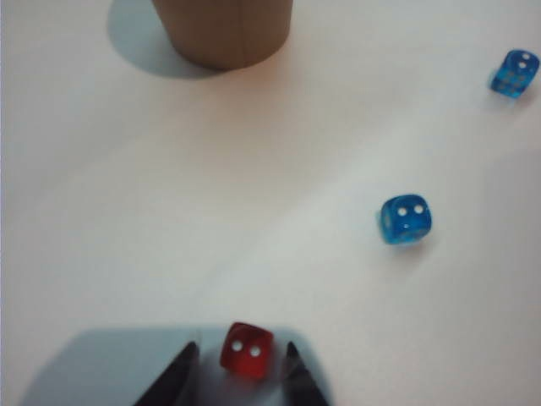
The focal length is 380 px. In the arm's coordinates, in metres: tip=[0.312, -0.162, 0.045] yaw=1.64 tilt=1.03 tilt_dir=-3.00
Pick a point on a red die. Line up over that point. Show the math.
Red die: at (248, 349)
Going straight down, the gripper lands at: (241, 358)
Offset right in the picture ~ 0.002 m
Offset up in the picture ~ 0.002 m
Picture right, in the arm's axes = (cos(yaw), sin(yaw)) = (cos(1.64), sin(1.64)) = (-0.069, 0.998)
Picture up, in the arm's axes = (-sin(yaw), cos(yaw)) = (-0.998, -0.069)
Move = offset right * picture right + offset up * picture up = 0.002 * (-0.069, 0.998) + 0.002 * (-0.998, -0.069) = (-0.002, 0.002) m
Goal = tip + move = (0.312, -0.162) + (-0.002, 0.002) = (0.310, -0.160) m
Distance to move = sqrt((-0.002)**2 + 0.002**2) = 0.003 m
Lined up before moving (within 0.02 m)? 0.003 < 0.02, so yes
